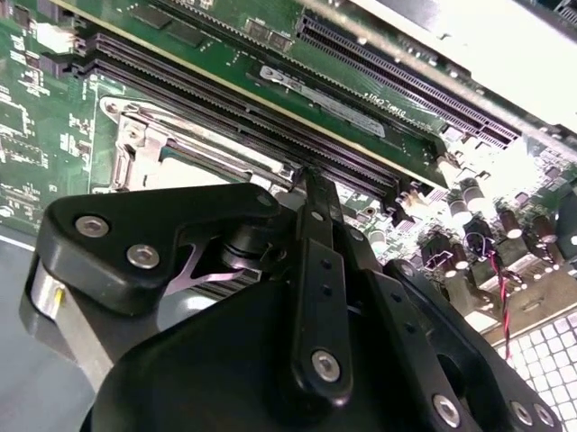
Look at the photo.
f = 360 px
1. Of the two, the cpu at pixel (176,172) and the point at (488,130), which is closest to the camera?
the point at (488,130)
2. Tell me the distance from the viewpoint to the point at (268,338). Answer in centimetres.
7.4 cm
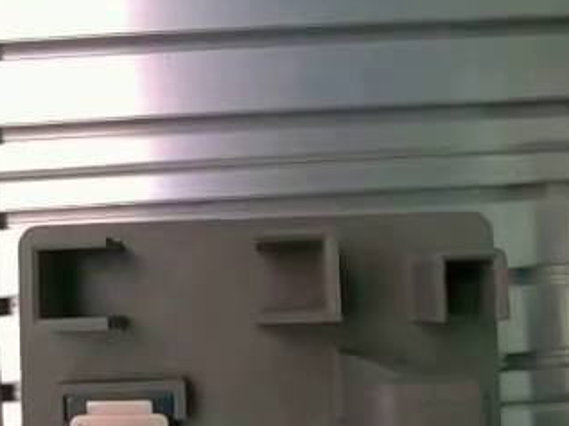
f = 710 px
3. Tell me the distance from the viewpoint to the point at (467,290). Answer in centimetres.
31.9 cm
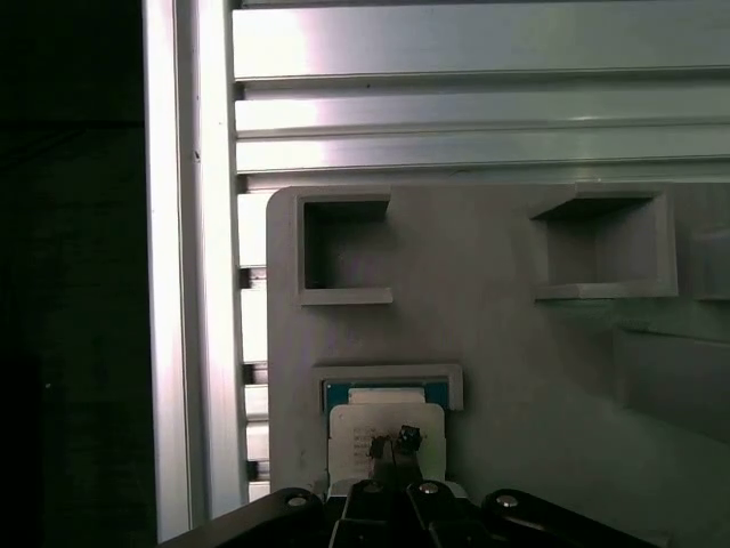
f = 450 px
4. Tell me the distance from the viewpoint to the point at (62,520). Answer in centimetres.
99.9 cm
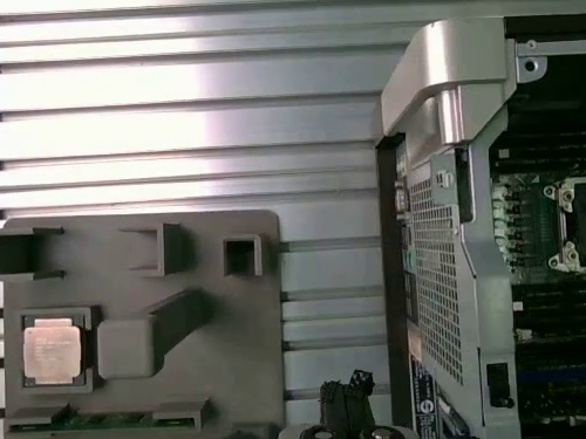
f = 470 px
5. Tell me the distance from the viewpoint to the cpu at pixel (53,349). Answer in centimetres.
35.8 cm
